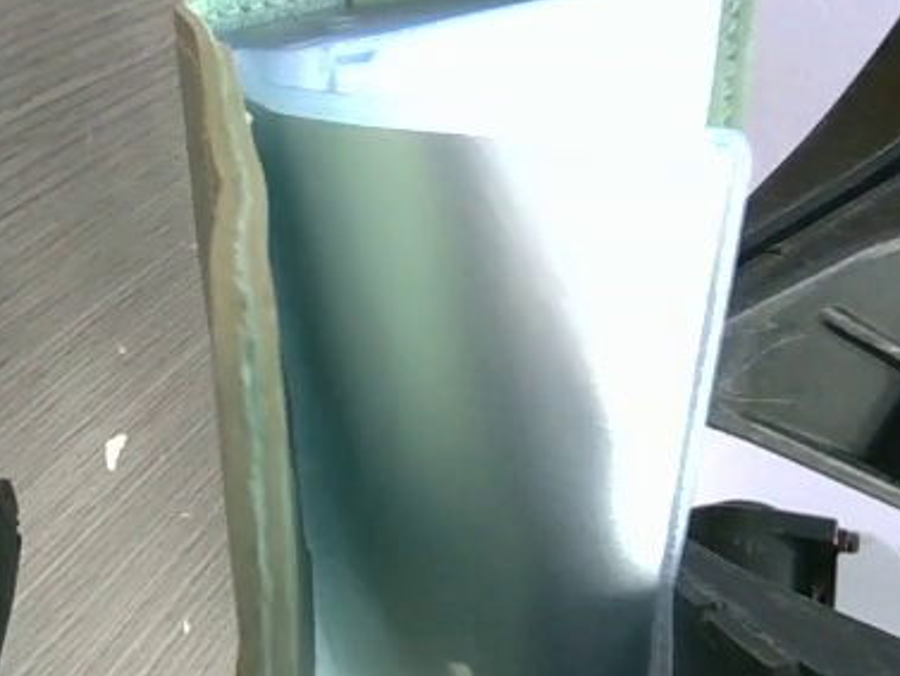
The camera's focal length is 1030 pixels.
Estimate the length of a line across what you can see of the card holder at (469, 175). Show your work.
True span ≈ 4.4 cm
Edges: (224, 441), (701, 423)
Span in pixels = √((701 - 224)² + (441 - 423)²) = 477 px
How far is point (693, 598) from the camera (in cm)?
10.0
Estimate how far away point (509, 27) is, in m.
0.10
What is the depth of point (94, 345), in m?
0.27
